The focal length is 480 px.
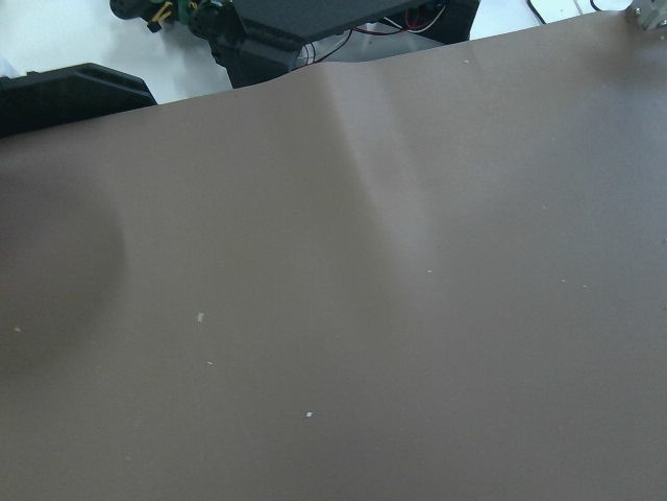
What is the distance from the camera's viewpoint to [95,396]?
14.57 inches

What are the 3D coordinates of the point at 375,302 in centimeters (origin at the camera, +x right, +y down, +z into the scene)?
(3.4, 3.9, 39.2)

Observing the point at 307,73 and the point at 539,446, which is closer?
the point at 539,446

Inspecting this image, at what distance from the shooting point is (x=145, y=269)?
1.311ft

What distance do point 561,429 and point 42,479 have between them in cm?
38.6

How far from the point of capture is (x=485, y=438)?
36.1cm

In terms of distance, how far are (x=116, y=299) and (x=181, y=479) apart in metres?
0.149

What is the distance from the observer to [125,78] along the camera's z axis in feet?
1.398

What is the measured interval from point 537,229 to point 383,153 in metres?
0.147

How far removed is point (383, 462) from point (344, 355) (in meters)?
0.082

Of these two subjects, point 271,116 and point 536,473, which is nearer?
point 536,473

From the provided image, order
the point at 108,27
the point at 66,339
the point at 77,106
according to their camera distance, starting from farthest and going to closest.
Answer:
the point at 108,27 > the point at 77,106 > the point at 66,339

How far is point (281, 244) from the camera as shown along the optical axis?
0.406 metres

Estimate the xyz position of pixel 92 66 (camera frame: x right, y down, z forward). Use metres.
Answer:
(-0.203, -0.157, 0.407)

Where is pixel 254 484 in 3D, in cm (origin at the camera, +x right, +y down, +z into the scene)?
(-5.7, 16.8, 35.2)

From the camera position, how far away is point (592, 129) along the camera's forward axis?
0.439m

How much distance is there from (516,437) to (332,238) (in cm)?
20.8

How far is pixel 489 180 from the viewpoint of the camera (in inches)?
16.69

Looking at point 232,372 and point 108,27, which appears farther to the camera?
point 108,27

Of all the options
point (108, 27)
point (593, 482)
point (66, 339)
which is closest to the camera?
point (593, 482)

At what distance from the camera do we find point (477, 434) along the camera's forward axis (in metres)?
0.362

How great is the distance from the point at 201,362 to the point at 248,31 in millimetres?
289

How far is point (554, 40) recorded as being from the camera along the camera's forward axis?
46.8cm
